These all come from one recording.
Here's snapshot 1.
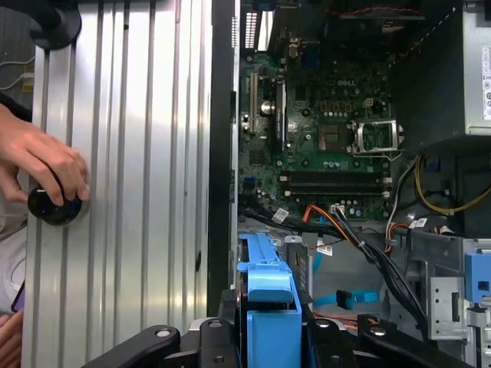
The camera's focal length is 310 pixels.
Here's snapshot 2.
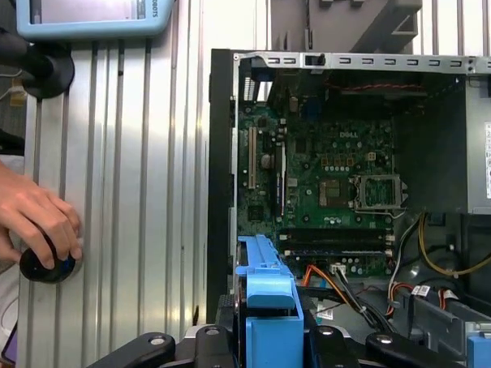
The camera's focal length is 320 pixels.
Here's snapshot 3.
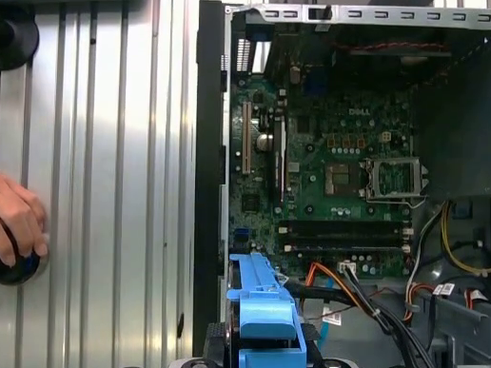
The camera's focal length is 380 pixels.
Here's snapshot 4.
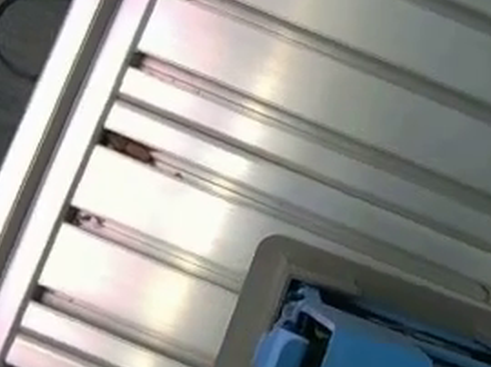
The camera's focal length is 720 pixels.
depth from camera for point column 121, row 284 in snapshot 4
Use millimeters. 345
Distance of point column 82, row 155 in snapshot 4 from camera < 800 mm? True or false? True.
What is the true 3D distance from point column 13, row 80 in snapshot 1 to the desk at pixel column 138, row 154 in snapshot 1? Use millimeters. 1271
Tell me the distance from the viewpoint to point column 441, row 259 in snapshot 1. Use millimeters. 328
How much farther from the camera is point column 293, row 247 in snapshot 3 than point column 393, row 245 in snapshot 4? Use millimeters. 102
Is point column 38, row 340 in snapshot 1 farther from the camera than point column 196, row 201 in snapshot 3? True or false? True.
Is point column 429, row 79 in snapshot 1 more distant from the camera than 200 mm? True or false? True.
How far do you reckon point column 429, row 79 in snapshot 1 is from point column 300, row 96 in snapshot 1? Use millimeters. 164
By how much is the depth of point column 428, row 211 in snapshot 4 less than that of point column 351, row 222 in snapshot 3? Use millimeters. 116
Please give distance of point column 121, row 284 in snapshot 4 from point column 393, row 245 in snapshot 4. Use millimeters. 130
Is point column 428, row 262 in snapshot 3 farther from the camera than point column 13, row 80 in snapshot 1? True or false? False.
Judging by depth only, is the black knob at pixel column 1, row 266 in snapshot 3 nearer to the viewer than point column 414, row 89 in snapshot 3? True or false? True.
